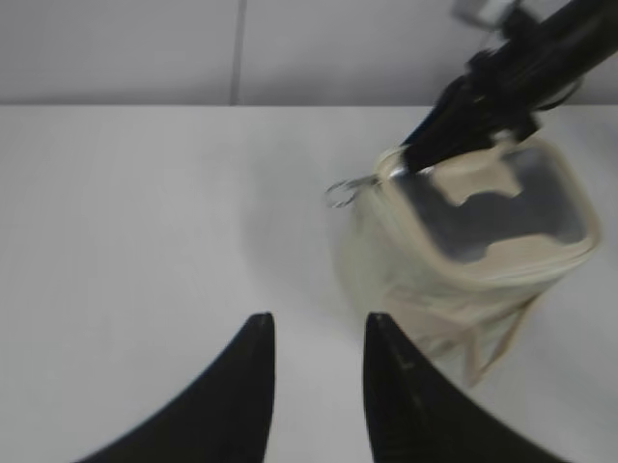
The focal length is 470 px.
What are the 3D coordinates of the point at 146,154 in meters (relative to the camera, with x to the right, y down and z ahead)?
(-0.197, -0.074, 0.576)

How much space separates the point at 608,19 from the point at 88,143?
53.3cm

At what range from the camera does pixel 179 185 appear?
0.55 m

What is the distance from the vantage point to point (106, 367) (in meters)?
0.39

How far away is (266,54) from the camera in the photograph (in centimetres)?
65.9

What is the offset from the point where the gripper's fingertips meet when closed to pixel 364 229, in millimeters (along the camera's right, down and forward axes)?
(44, -24, 279)

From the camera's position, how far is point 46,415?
362 millimetres

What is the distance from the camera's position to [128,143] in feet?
1.92

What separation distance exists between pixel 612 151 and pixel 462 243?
51.3 centimetres

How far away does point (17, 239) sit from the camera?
0.47 metres

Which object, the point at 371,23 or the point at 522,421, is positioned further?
the point at 371,23

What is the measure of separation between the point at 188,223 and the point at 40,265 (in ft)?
0.47

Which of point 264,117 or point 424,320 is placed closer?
point 424,320

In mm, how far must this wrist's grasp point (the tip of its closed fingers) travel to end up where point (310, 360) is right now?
320

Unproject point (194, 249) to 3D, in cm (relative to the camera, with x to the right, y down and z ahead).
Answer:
(-11.8, 3.5, 49.1)

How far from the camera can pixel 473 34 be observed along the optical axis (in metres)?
0.73

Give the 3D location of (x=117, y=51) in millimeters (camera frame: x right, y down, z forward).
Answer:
(-239, -205, 598)

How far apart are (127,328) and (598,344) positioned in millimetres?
458

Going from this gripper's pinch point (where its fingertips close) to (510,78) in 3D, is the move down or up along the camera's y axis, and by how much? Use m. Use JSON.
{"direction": "up", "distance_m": 0.138}

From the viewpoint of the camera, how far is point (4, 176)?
1.708ft

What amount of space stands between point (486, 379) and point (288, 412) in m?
0.19

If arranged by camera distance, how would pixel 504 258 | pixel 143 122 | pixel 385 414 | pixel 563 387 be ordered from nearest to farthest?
pixel 385 414 < pixel 504 258 < pixel 563 387 < pixel 143 122

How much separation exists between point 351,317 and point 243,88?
0.39 metres

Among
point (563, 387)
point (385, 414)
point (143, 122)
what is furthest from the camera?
point (143, 122)

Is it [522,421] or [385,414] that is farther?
[522,421]

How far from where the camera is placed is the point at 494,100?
1.204ft

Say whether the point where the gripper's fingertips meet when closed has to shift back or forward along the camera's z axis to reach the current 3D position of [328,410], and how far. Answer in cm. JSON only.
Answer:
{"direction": "forward", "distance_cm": 27.8}
